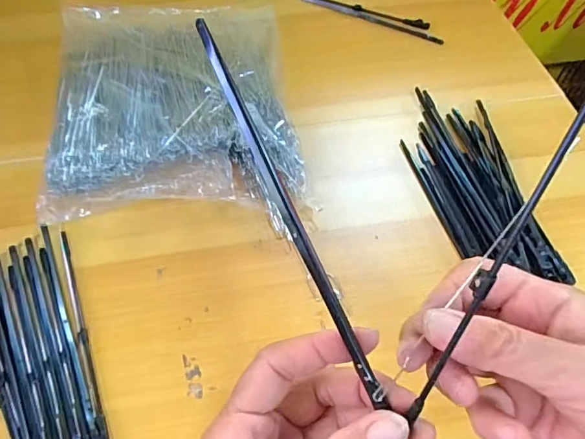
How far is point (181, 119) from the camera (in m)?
0.42
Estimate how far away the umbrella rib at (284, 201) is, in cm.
18.4
